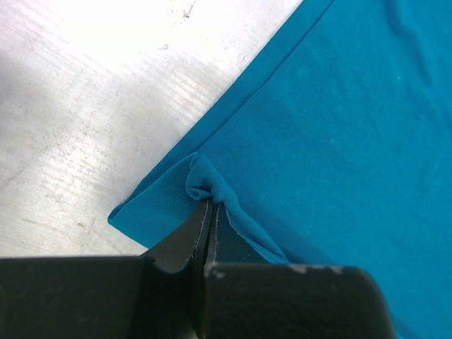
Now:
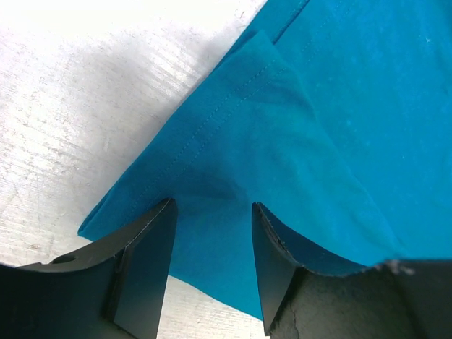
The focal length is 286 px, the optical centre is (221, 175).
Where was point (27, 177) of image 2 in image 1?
[81, 171]
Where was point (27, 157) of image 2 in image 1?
[82, 156]
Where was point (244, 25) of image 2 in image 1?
[244, 66]
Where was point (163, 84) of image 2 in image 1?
[183, 108]
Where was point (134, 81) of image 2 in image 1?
[162, 105]
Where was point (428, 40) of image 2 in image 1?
[399, 77]
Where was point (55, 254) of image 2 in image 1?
[94, 232]
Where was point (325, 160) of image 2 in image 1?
[312, 172]
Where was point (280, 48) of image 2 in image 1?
[273, 82]
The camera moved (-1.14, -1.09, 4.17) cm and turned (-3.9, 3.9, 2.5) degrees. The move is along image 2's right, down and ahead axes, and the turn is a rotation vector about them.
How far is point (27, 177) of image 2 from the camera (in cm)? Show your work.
In image 1: (81, 171)
Lens distortion: small
With the camera's turn undone = (81, 171) rotated by (3.9, -3.9, -2.5) degrees = (55, 158)
Parallax in x = 55 - 27 = 28 px
Pixels from centre = 55 - 221 = -166 px
Depth = (focal length · move right - pixels from centre · move ahead) / parallax = (286 · (-1.14) - (-166) · 4.17) / 28 = (-326.04 - (-692.22)) / 28 = 366.18 / 28 = 13.1 cm
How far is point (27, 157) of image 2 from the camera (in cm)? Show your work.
In image 1: (82, 156)
Lens distortion: small
With the camera's turn undone = (82, 156) rotated by (3.9, -3.9, -2.5) degrees = (55, 142)
Parallax in x = 55 - 27 = 28 px
Pixels from centre = 55 - 221 = -166 px
Depth = (focal length · move right - pixels from centre · move ahead) / parallax = (286 · (-1.14) - (-166) · 4.17) / 28 = (-326.04 - (-692.22)) / 28 = 366.18 / 28 = 13.1 cm
